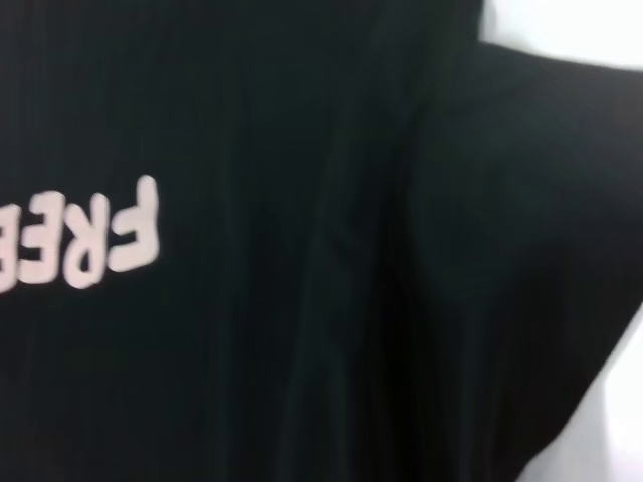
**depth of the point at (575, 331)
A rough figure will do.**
around 20 cm

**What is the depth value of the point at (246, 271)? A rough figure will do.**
around 28 cm

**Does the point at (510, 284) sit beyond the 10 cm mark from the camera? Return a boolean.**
true

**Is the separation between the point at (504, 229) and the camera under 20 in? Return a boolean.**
true

